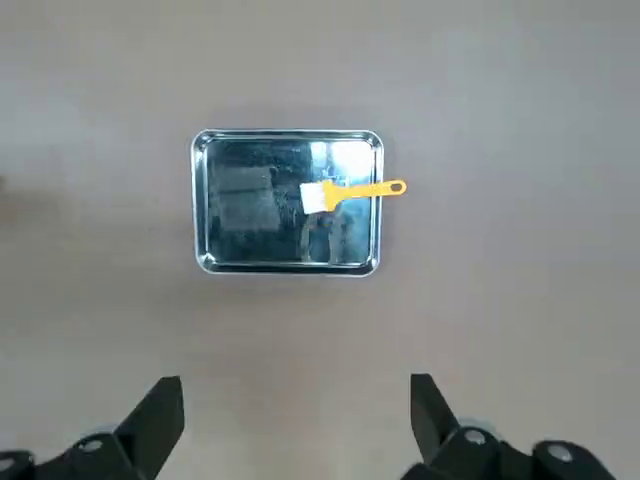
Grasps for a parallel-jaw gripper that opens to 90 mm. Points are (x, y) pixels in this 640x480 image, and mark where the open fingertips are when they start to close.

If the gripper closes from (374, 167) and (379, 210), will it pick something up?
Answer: Yes

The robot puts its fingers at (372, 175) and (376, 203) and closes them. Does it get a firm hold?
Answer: Yes

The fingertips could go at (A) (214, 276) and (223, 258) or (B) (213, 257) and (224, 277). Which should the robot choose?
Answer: A

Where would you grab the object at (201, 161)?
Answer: [[180, 178], [221, 190]]

